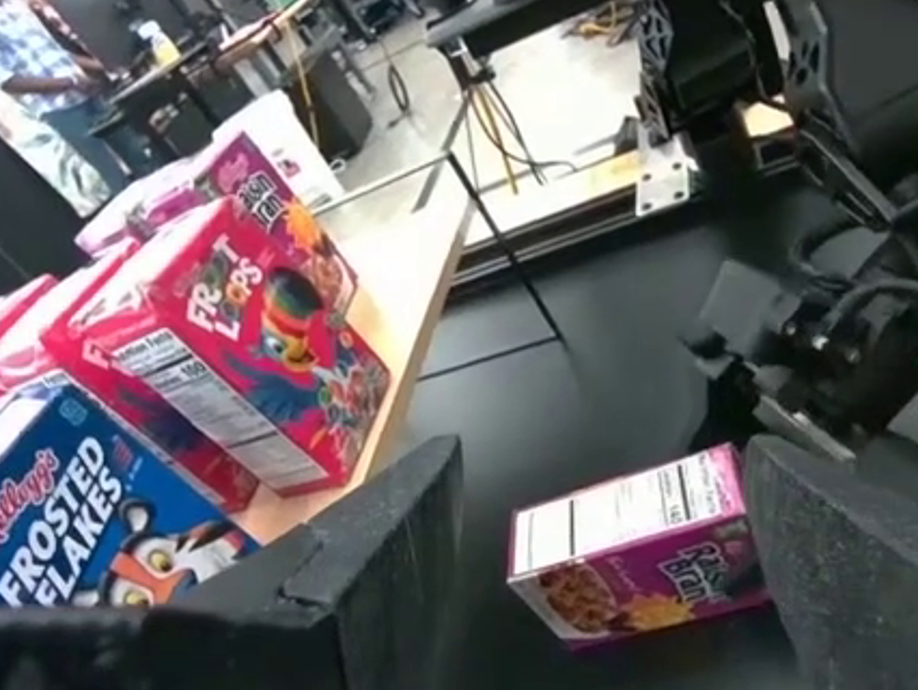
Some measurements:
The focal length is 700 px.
closer_to_gripper the pink Raisin Bran cereal box at (634,550) vs the blue box at (54,520) ... the blue box
